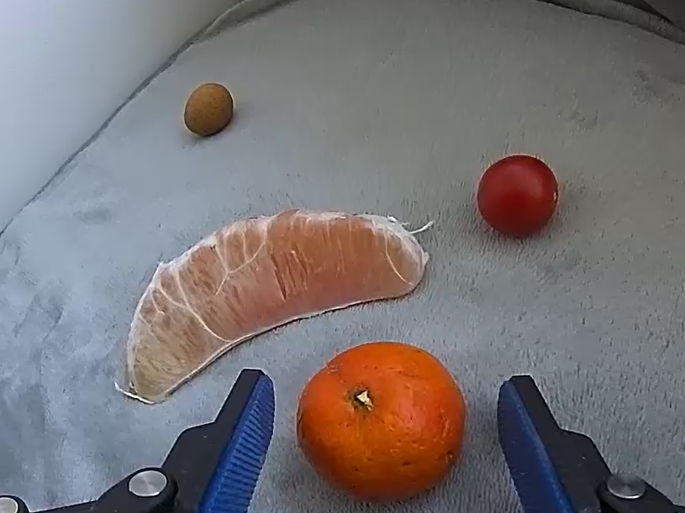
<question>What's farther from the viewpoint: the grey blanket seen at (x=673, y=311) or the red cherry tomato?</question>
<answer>the red cherry tomato</answer>
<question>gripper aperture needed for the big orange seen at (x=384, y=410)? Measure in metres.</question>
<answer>around 0.039 m</answer>
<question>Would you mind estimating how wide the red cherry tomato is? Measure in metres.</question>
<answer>around 0.025 m</answer>
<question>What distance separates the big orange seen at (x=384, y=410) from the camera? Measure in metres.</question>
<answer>around 0.108 m</answer>
